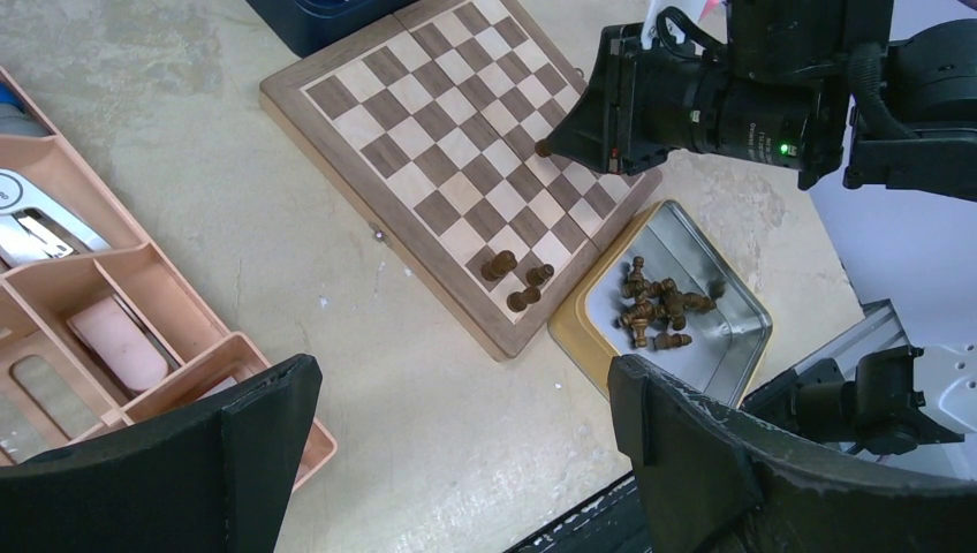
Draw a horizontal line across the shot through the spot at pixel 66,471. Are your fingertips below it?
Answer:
No.
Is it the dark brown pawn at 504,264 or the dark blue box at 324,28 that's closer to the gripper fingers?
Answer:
dark brown pawn
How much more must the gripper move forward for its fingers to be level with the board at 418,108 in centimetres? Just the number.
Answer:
31.2
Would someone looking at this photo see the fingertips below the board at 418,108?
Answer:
Yes.
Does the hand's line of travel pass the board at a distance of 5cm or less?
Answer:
No.
